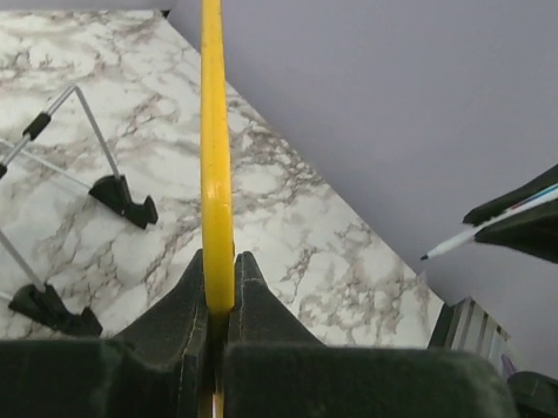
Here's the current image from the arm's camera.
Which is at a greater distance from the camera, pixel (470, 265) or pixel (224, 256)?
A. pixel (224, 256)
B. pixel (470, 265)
B. pixel (470, 265)
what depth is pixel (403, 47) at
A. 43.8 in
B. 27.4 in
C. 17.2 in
B. 27.4 in
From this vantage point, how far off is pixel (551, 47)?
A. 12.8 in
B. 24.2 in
B. 24.2 in
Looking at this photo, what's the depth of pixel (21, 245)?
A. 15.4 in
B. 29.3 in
A. 15.4 in
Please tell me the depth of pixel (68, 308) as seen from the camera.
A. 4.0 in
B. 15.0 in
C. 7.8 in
B. 15.0 in
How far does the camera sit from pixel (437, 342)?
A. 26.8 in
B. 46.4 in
A. 26.8 in
